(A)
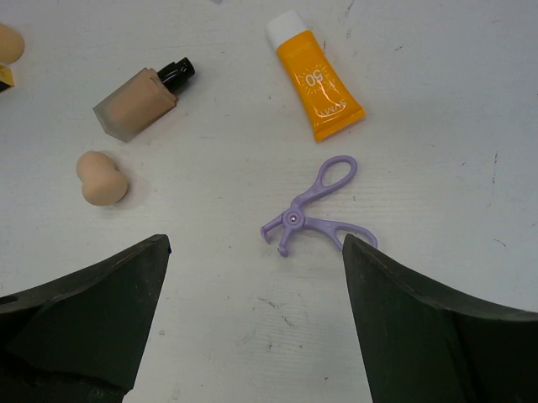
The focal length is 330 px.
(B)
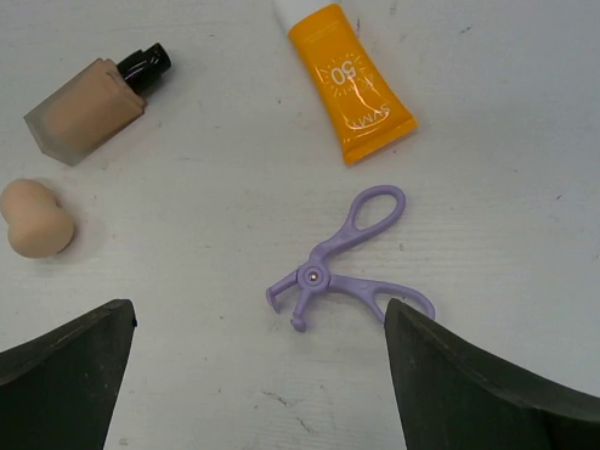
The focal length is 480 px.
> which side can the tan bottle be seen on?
left
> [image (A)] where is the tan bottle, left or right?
left
